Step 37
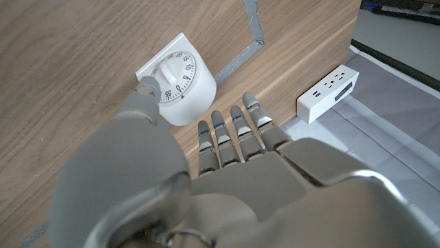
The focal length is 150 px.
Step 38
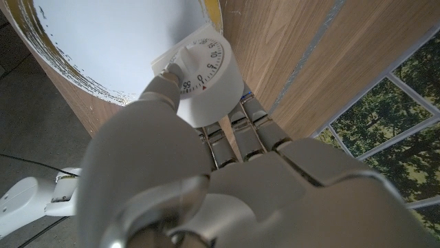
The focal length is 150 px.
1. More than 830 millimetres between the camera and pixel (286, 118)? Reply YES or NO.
NO.
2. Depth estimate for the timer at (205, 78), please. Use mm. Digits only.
123
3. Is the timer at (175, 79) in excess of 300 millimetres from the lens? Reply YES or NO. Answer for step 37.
NO.
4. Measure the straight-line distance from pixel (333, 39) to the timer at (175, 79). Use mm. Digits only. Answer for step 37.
355
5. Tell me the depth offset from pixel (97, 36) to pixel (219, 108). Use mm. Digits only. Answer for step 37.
140
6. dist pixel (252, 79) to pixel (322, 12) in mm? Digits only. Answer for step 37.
156
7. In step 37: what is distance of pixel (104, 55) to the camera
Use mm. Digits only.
174
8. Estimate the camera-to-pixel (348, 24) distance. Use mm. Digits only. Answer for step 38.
286
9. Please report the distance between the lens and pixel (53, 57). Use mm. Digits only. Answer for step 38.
230
